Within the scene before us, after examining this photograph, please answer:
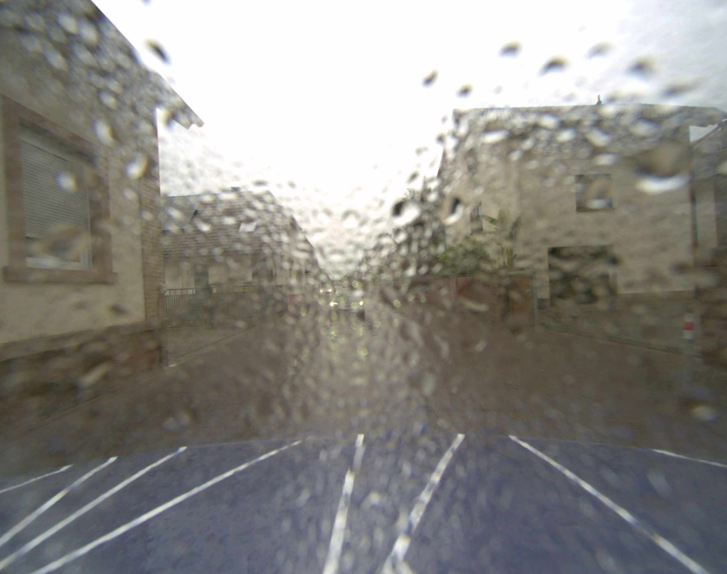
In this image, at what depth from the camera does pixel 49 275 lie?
3.88 meters

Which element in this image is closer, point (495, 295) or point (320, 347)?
point (320, 347)

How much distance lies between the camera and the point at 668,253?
10.6 m

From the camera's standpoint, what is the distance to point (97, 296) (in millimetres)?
4349

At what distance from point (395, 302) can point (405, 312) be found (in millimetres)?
7670

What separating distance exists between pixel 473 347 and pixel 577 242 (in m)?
6.66

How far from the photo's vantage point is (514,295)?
31.0 feet

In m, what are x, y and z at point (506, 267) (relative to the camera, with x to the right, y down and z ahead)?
(5.47, -0.73, 11.36)

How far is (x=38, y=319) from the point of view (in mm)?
3542

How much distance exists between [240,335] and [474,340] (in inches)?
309

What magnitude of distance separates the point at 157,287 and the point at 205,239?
14010 millimetres

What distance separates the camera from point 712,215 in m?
15.6

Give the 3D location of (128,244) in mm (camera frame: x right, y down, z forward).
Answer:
(-3991, -719, 5027)

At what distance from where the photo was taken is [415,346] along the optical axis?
7.76 meters

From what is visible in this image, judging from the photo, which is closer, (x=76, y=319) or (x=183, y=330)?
(x=76, y=319)

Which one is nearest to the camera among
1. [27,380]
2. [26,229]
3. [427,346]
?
[27,380]

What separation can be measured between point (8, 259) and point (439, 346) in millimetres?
7546

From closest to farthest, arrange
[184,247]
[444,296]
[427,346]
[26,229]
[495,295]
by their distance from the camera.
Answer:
[26,229], [427,346], [495,295], [444,296], [184,247]

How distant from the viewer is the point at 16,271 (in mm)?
3359

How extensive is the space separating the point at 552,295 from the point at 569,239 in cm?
205

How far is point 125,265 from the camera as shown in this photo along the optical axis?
4.93 meters

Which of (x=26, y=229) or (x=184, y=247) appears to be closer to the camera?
(x=26, y=229)

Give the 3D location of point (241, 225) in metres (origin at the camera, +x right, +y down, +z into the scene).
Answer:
(-7.68, -3.87, 18.69)
